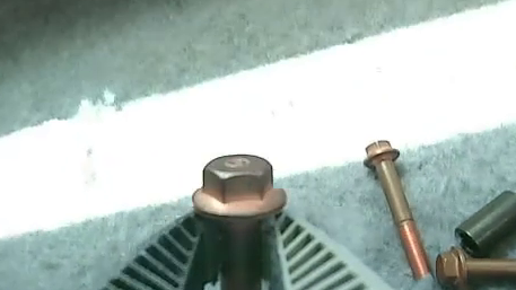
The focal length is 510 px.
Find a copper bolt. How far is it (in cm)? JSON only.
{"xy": [382, 157], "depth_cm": 27.6}
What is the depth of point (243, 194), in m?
0.119
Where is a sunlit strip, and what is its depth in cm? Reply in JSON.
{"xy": [482, 69], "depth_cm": 31.0}
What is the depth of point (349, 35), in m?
0.339
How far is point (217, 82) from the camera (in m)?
0.335
